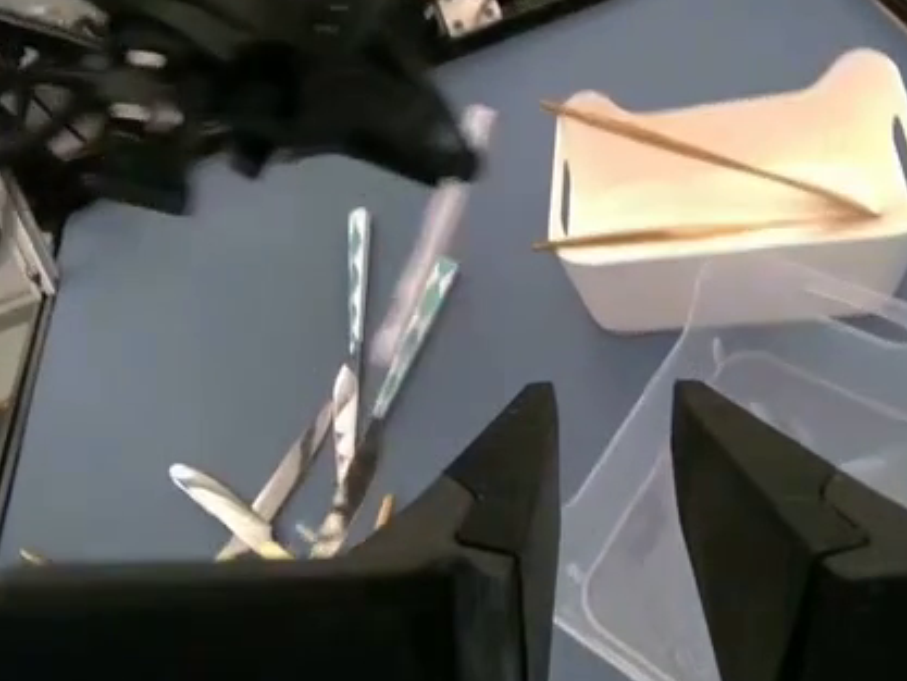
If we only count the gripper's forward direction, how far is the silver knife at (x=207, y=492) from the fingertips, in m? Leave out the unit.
0.273
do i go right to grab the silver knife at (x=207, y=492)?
No.
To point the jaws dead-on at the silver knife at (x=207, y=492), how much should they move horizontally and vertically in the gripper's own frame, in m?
0.217 to the left / 0.206 down
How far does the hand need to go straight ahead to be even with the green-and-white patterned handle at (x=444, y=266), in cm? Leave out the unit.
37.5
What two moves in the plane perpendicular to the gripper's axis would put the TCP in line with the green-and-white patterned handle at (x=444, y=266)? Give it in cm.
7.5 to the left / 8.9 down
